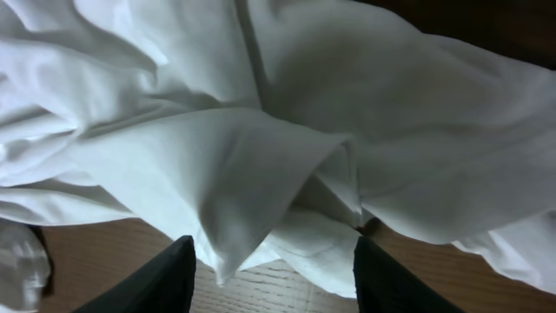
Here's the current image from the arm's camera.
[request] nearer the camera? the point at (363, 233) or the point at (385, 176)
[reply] The point at (385, 176)
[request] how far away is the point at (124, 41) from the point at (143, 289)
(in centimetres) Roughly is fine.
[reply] 10 cm
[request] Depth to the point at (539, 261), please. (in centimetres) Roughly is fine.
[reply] 11 cm
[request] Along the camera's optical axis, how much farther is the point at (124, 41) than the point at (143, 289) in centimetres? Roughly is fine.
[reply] 5 cm
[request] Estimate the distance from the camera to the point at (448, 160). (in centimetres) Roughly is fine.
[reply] 10 cm
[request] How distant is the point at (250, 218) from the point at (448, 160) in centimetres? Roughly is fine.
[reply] 8 cm
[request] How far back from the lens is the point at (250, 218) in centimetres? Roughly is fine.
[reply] 10 cm
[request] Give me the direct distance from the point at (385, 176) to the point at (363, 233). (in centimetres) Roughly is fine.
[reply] 4 cm
